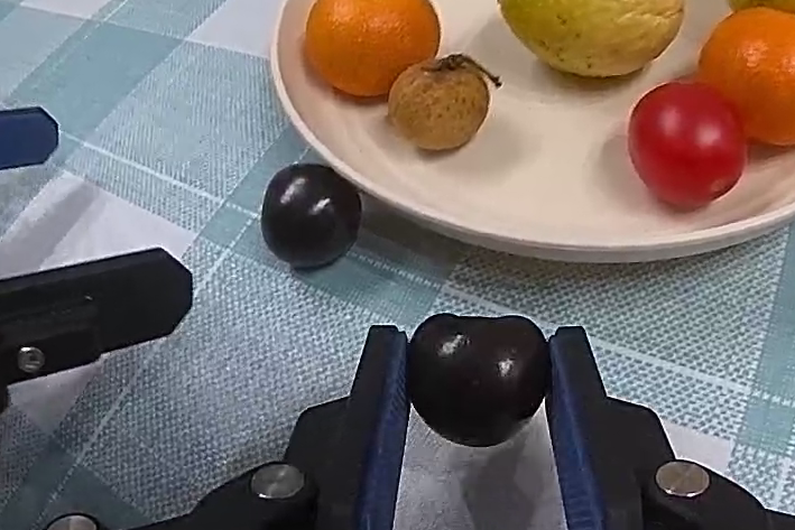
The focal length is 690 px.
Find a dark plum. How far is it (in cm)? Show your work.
Location: (313, 216)
Edge pixels: (268, 185), (350, 249)
Size in pixels = √((350 - 268)² + (249 - 185)²) = 104 px
Actual size ≈ 2.9 cm
Distance from the camera = focal length × actual size / size in pixels = 690 × 2.9 / 104 = 19.2 cm
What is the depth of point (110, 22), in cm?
30.9
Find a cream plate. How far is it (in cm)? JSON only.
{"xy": [554, 165], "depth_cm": 20.7}
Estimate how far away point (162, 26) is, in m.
0.297
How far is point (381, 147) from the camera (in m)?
0.216
